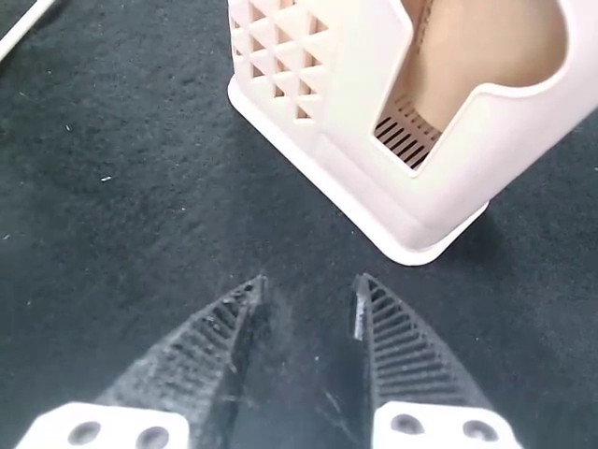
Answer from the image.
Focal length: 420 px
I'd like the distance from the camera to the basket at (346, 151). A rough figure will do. 18 centimetres
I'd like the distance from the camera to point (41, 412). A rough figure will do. 16 centimetres
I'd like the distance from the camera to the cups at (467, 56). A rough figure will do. 11 centimetres
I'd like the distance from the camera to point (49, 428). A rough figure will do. 7 centimetres
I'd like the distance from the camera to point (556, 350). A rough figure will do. 19 centimetres
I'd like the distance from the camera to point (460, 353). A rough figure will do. 18 centimetres
